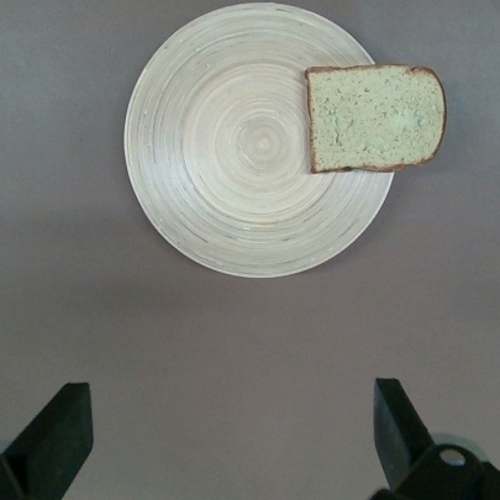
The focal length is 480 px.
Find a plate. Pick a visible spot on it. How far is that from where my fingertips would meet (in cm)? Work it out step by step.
Where the fingertips would meet: at (235, 389), depth ≈ 16.4 cm
Plate: at (237, 153), depth ≈ 55.8 cm
Forward = object depth - fingertip depth = 55.8 - 16.4 = 39.4 cm
Right of the fingertips ≈ -2.2 cm
Down from the fingertips ≈ -12.7 cm
Straight-line distance = √(forward² + right² + down²) = √(39.4² + (-2.2)² + (-12.7)²) = 41.5 cm
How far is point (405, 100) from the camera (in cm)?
48.8
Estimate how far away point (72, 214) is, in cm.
58.5
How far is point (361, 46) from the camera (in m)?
0.515
